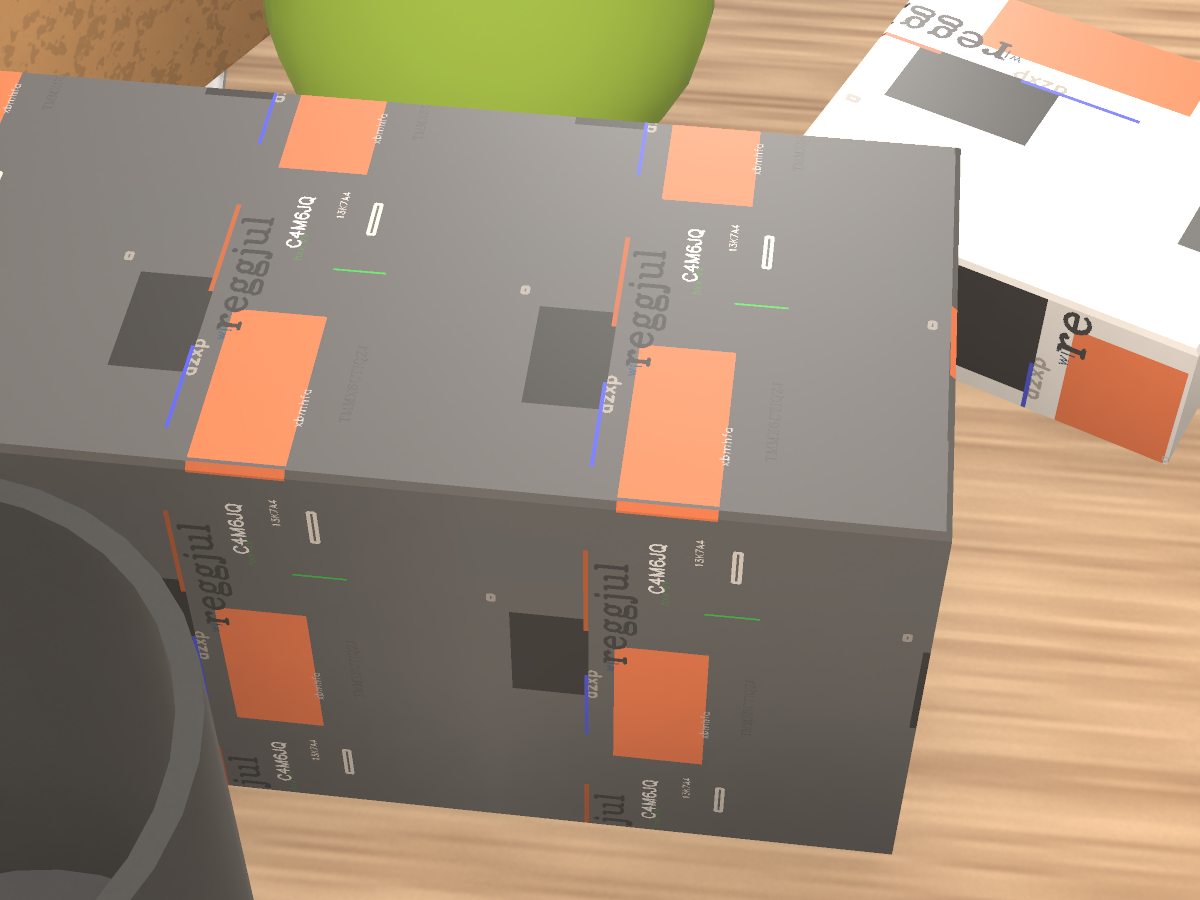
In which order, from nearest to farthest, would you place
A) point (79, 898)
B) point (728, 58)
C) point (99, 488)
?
point (99, 488) < point (79, 898) < point (728, 58)

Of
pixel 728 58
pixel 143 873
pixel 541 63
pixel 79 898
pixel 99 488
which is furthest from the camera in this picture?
pixel 728 58

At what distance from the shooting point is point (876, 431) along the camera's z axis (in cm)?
27.6

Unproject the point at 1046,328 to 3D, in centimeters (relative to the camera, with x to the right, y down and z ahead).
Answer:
(7.2, -2.0, 36.3)

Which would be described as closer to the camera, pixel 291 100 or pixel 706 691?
pixel 706 691

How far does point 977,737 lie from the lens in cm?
33.6

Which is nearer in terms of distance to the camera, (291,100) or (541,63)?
(291,100)

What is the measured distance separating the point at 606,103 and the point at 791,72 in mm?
72

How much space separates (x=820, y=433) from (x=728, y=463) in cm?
1.2

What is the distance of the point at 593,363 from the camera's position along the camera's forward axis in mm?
283

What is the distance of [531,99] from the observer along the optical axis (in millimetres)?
368

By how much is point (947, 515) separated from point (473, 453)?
5.7 centimetres

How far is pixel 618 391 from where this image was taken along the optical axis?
11.02 inches

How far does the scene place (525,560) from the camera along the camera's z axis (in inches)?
10.94

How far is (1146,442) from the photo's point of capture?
369 mm

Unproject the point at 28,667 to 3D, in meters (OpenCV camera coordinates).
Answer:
(-0.070, 0.027, 0.276)

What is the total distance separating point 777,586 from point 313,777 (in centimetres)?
8.3

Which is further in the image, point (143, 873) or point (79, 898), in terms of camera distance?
point (79, 898)

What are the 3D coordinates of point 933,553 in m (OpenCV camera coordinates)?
(0.040, 0.012, 0.267)

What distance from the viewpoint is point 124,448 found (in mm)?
274

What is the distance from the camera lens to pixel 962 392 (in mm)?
381

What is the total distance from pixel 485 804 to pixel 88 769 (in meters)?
0.059

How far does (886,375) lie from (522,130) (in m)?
0.065
